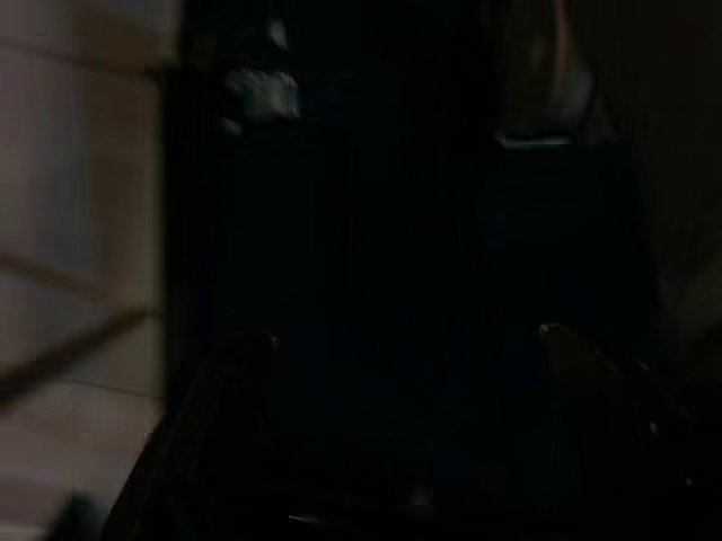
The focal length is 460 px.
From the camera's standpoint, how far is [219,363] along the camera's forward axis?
0.09 metres

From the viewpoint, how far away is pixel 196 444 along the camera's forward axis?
72mm

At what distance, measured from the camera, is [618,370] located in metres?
0.08

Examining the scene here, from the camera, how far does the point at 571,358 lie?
95 mm

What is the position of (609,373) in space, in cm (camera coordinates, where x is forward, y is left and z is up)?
(8.3, -4.4, -1.9)

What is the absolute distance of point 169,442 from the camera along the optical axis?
7.1cm

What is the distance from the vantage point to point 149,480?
0.07 m

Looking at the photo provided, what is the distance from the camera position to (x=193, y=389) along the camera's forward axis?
0.08 metres

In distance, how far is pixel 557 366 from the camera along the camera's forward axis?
0.10 meters

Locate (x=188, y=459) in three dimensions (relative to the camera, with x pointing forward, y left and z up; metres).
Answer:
(0.069, 0.027, -0.029)

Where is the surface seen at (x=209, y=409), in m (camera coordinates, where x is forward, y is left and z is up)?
(0.077, 0.026, -0.023)

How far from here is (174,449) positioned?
70 mm
